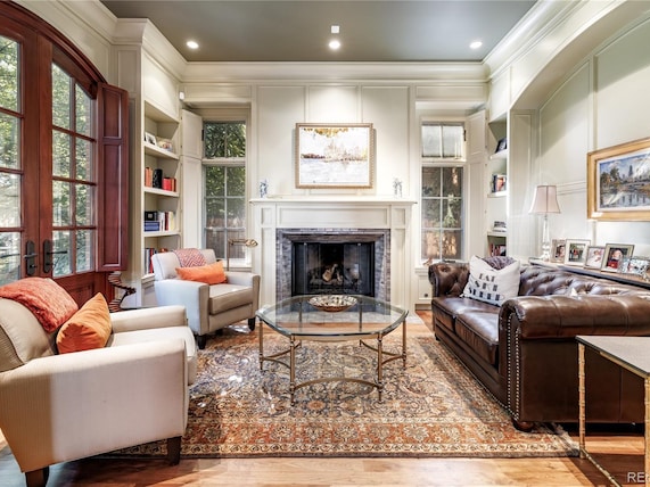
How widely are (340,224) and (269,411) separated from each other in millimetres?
2634

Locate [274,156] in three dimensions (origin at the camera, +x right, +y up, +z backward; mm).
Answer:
(-655, 1152, -4613)

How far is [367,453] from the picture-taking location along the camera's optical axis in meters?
1.77

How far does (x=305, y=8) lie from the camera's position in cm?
328

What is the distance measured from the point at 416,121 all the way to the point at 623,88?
7.28 ft

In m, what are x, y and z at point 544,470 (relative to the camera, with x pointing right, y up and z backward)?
(1.06, -1.10, -1.64)

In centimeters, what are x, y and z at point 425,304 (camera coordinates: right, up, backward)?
(138, -84, -471)

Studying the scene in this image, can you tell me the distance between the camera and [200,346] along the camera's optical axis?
3.29m

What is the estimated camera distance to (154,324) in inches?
92.1

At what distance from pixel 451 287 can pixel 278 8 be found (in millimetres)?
3123

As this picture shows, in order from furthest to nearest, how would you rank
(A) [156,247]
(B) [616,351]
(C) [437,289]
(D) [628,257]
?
(A) [156,247], (C) [437,289], (D) [628,257], (B) [616,351]

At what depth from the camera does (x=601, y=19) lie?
2.67 meters

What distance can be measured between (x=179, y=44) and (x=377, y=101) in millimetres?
2458

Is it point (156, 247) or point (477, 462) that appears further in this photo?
point (156, 247)

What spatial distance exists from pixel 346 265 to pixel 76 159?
3.15 metres

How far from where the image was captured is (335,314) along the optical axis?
109 inches

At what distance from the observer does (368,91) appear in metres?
4.53

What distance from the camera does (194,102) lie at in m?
4.67

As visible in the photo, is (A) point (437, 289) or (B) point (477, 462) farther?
(A) point (437, 289)

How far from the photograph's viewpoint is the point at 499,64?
162 inches

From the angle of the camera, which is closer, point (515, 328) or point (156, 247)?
point (515, 328)

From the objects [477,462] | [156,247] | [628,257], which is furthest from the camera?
[156,247]

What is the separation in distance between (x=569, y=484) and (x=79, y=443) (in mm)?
2208
